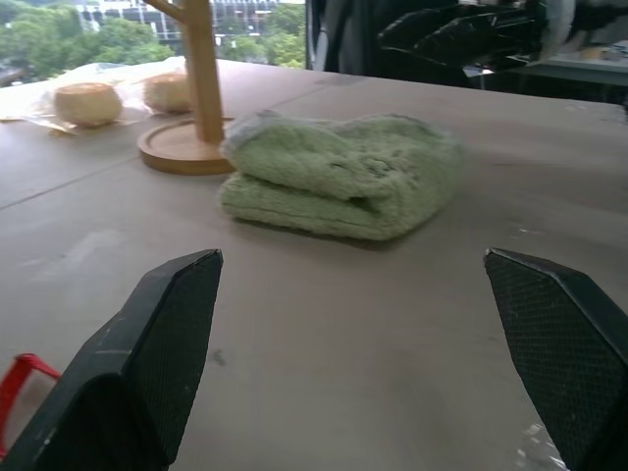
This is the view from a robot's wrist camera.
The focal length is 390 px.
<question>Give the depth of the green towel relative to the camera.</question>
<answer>Approx. 0.24 metres</answer>
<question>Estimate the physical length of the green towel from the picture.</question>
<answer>Approx. 0.15 metres</answer>
